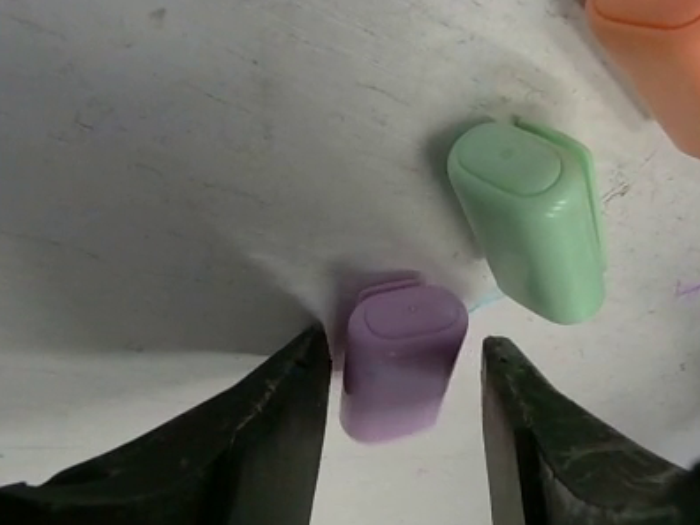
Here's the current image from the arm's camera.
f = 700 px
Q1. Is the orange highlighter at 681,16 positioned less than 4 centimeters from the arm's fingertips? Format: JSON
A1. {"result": false}

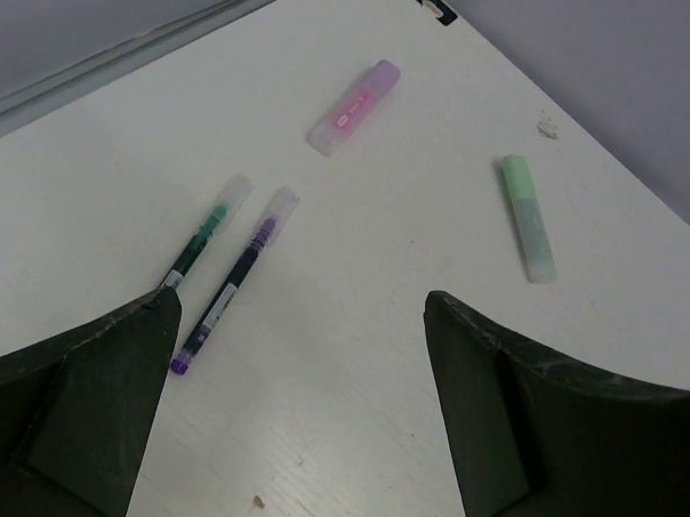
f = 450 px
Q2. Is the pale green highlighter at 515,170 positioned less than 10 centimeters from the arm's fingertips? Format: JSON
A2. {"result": false}

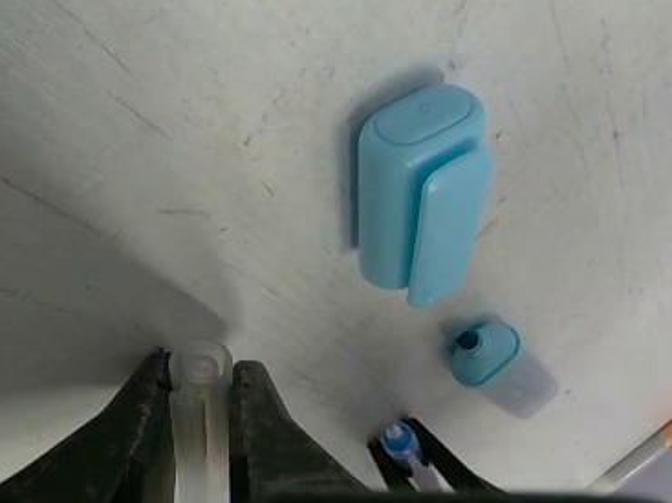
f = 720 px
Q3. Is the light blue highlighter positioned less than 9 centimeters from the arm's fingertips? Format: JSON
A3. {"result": true}

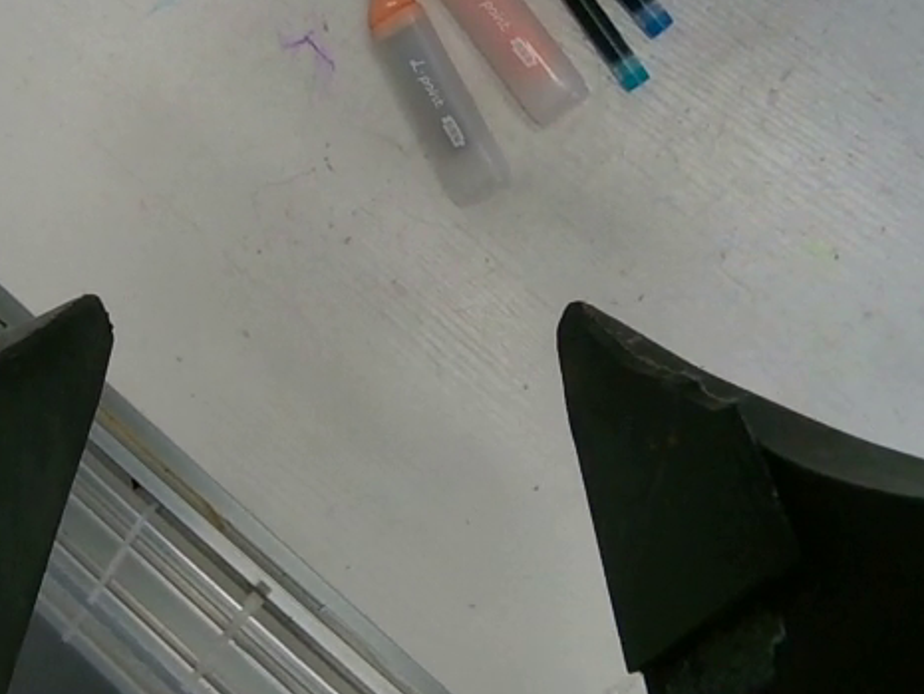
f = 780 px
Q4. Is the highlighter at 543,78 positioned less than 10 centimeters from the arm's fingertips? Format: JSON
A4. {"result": false}

